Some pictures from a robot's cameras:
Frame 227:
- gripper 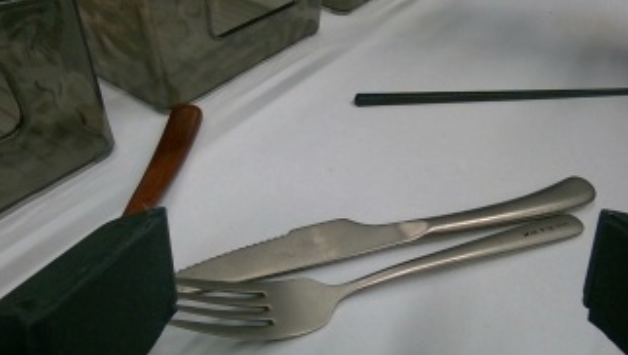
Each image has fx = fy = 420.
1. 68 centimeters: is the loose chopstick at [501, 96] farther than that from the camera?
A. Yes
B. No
B
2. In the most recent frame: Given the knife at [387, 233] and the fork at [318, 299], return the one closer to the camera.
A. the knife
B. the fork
B
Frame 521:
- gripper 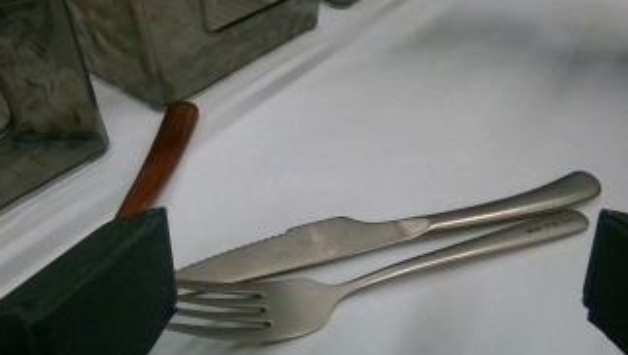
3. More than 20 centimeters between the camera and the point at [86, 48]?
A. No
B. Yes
B
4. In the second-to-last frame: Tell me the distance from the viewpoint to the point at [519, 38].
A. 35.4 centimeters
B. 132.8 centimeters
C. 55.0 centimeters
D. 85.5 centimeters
A
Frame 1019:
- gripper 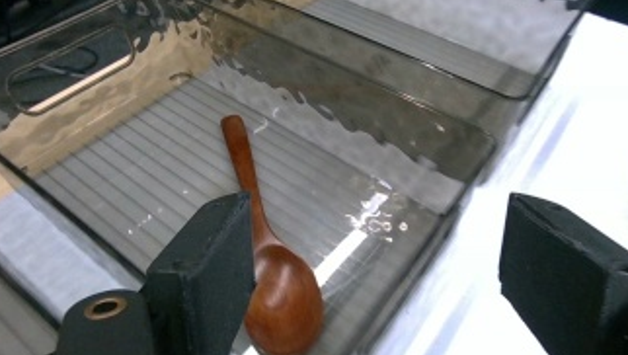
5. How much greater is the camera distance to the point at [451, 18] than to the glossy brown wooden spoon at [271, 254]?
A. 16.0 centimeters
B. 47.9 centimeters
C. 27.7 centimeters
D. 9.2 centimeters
A
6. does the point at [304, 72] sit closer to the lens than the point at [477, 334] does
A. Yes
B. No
B
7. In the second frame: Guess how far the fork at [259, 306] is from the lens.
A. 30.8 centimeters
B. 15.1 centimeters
B
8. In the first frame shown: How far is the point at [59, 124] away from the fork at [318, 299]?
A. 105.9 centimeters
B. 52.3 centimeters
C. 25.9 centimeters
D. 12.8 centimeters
D
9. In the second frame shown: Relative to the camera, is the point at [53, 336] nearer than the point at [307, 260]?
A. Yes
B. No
A
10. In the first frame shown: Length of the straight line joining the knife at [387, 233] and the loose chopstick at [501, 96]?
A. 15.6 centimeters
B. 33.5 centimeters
A
